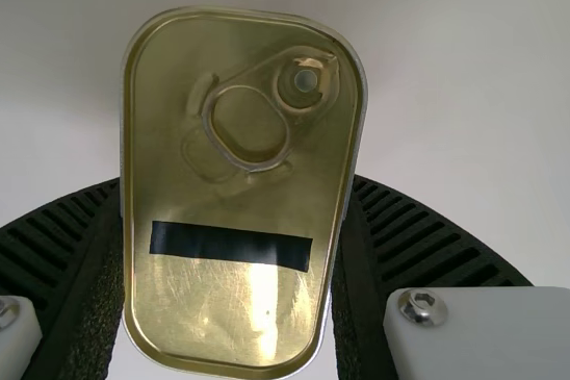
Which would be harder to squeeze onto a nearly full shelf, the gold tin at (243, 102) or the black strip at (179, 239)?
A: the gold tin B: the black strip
A: the gold tin
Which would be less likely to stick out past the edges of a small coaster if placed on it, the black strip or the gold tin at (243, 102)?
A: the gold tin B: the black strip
B: the black strip
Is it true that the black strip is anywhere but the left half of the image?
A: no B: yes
A: no
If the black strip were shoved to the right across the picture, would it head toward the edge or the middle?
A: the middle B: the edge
A: the middle
